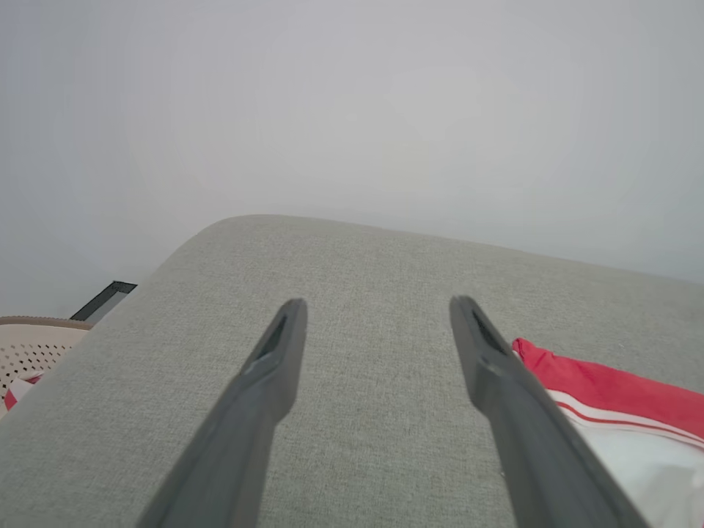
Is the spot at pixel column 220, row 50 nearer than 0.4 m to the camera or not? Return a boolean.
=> False
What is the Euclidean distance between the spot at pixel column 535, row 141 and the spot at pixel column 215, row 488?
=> approx 0.603 m
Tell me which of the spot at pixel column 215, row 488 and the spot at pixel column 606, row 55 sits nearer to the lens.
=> The spot at pixel column 215, row 488 is closer.
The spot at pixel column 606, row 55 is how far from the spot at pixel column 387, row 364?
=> About 0.514 m.
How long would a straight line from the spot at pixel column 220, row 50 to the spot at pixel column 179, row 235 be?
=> It comes to 0.381 m.
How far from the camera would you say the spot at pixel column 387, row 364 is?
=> It's roughly 0.279 m from the lens.
